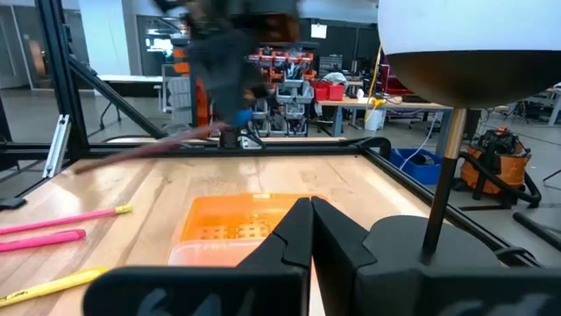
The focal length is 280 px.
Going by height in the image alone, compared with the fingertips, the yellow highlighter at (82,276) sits lower.
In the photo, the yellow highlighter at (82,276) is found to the left of the gripper.
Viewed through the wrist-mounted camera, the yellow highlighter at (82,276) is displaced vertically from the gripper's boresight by 0.18 metres down.
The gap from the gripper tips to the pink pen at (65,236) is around 0.42 metres.
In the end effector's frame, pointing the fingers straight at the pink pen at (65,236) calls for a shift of 0.30 metres left and 0.18 metres down.
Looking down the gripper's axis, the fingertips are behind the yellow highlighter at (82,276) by 0.15 metres.
